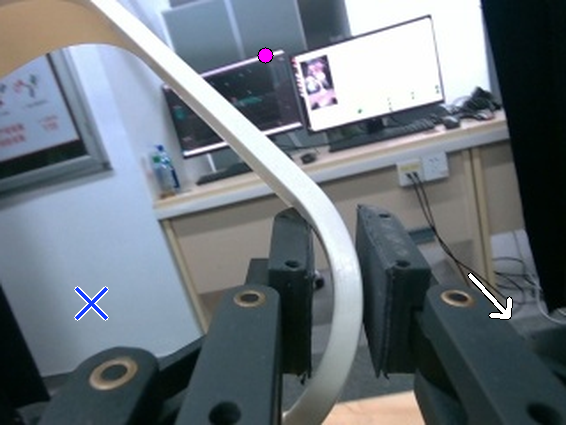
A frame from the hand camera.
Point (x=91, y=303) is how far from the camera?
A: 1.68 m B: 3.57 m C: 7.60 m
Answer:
A
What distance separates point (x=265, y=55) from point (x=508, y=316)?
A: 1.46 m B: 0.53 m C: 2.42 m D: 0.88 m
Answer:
A
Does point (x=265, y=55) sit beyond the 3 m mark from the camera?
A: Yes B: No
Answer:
B
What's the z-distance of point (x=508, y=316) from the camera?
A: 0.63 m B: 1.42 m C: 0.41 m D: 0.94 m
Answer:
B
